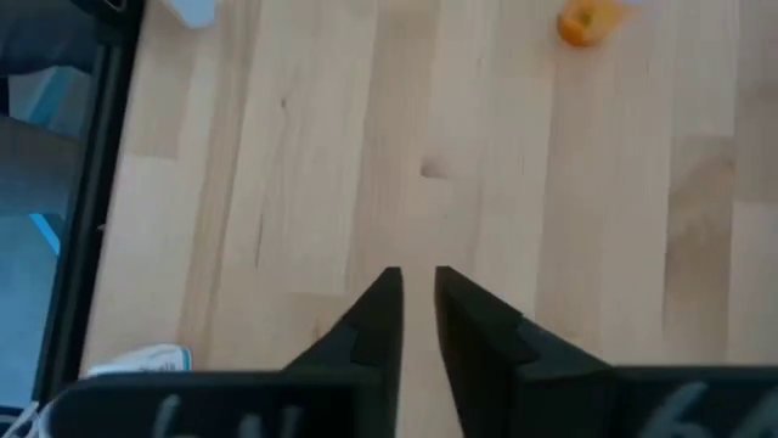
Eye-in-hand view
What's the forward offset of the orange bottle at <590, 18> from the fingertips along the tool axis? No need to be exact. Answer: About 9 inches
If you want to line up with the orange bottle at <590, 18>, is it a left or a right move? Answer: Right
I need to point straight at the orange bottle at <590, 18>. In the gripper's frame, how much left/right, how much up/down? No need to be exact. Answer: Right: 5 inches; up: 4 inches
